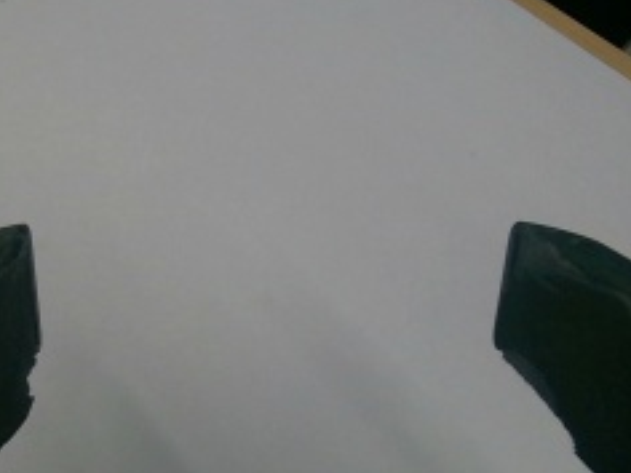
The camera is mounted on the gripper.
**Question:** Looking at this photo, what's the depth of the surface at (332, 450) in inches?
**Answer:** I'd say 6.2 inches.

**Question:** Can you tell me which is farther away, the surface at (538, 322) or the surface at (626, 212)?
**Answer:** The surface at (626, 212) is farther.

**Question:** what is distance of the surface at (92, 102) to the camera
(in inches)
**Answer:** The camera is 7.9 inches from the surface at (92, 102).

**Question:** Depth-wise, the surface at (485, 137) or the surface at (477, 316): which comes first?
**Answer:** That's the surface at (477, 316).

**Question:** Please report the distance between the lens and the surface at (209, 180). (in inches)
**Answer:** About 7.9 inches from the camera.

